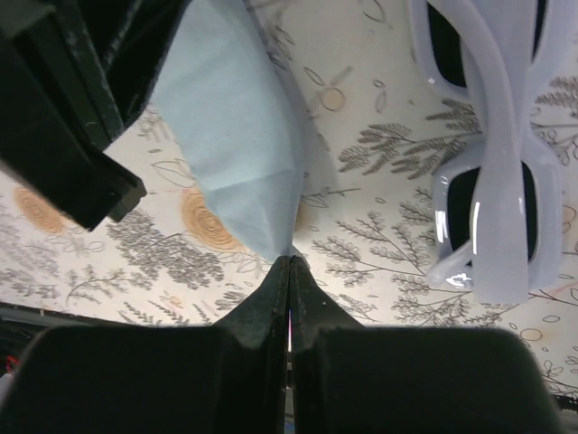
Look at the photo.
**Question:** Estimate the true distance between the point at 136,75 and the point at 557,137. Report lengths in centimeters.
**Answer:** About 13.8 cm, straight-line.

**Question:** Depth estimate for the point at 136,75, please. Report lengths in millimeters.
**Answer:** I'd say 97 mm.

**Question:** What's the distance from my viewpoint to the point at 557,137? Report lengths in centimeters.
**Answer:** About 12.2 cm.

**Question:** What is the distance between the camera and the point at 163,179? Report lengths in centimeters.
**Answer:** I'd say 19.3 cm.

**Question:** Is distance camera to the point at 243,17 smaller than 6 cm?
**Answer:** No

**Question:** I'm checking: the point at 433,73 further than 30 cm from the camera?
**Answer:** No

